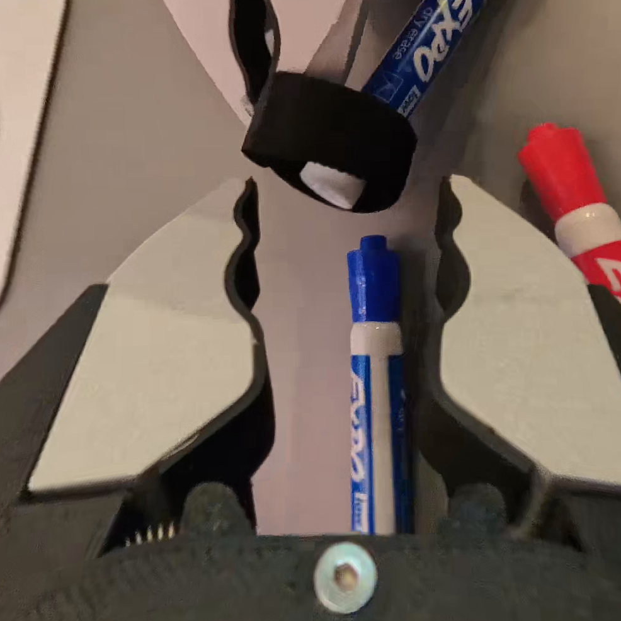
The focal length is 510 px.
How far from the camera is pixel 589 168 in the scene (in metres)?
0.130

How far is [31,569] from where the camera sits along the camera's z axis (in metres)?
0.061

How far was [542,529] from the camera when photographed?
66 mm

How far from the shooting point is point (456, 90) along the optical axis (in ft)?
0.537

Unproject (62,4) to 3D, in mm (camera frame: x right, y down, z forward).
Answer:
(-155, -194, 300)

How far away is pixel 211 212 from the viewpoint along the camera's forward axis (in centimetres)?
10.9

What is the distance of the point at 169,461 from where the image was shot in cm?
6.8

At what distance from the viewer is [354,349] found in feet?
0.536

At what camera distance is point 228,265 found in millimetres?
96

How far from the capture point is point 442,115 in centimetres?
16.6
